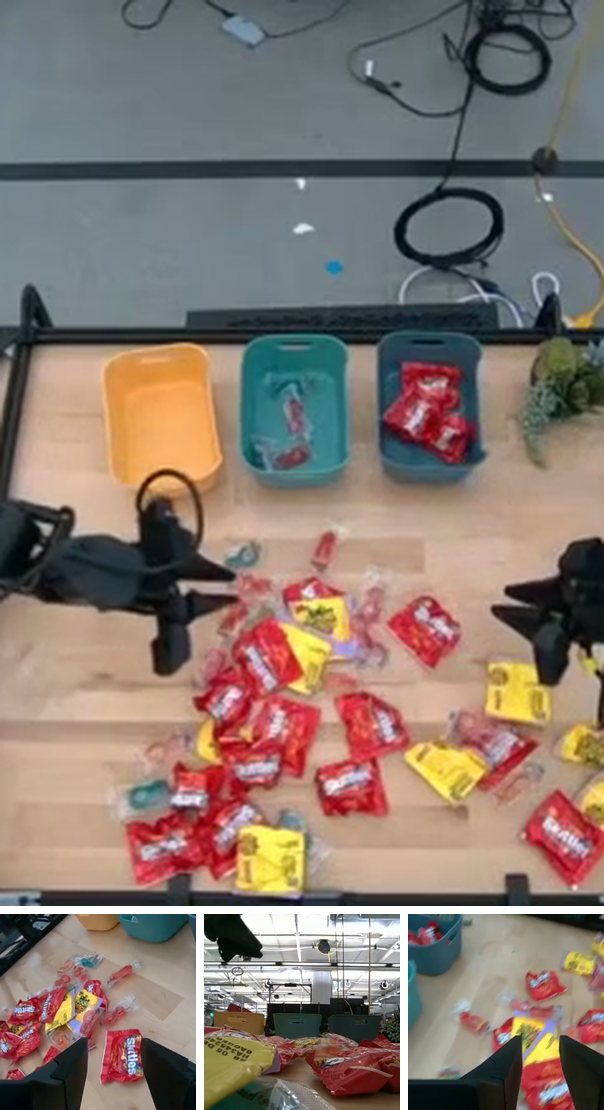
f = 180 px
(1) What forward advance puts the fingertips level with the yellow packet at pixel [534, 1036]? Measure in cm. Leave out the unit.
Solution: 16.0
